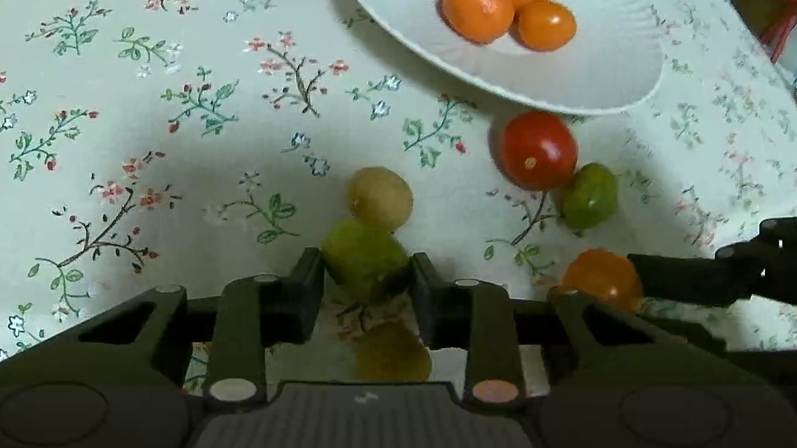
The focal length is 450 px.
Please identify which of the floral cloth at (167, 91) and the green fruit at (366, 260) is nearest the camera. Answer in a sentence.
Of the floral cloth at (167, 91) and the green fruit at (366, 260), the camera is closer to the green fruit.
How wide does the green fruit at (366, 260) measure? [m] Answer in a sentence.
Side to side, the width of the green fruit at (366, 260) is about 0.032 m.
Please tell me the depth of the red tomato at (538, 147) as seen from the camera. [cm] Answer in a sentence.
Relative to the camera, the red tomato at (538, 147) sits at a depth of 19.1 cm.
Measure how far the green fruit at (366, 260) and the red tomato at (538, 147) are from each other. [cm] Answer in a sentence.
The green fruit at (366, 260) and the red tomato at (538, 147) are 9.9 cm apart.
